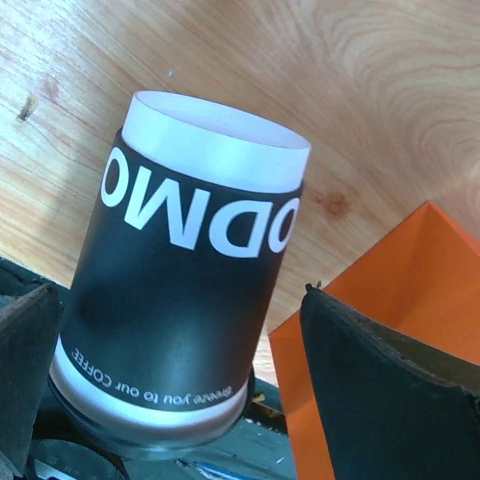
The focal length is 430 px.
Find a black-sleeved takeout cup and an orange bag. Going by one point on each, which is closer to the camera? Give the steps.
Black-sleeved takeout cup: at (192, 250), depth ≈ 12.5 cm
Orange bag: at (442, 300), depth ≈ 16.6 cm
Depths: 12.5 < 16.6
Answer: black-sleeved takeout cup
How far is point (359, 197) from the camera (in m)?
0.20
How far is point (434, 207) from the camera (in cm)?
19.5
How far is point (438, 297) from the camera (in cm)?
16.9
